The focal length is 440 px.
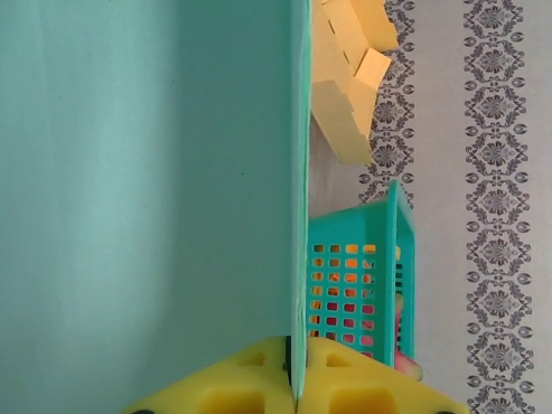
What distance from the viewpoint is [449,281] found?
52.3 cm

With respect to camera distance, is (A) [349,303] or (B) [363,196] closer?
(A) [349,303]

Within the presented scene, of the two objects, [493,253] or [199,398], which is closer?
[199,398]

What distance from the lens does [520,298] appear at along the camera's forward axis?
495mm

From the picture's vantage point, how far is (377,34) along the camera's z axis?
563mm

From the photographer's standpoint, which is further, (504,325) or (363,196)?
(363,196)

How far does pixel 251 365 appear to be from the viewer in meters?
0.079

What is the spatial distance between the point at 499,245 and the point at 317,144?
0.247 meters

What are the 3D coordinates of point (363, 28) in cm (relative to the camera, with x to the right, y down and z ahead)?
(11.4, -23.4, 56.5)

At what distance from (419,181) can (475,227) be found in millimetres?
87

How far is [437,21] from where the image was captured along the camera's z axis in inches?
22.34

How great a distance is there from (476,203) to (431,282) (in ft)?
0.364

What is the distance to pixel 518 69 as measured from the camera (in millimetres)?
526

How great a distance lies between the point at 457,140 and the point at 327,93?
0.241 metres

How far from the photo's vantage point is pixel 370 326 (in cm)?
30.1

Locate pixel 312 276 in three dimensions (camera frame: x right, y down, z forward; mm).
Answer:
(28, 53, 337)

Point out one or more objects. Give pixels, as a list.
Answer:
- teal panel [115,148]

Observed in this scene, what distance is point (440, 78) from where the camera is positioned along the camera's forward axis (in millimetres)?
557
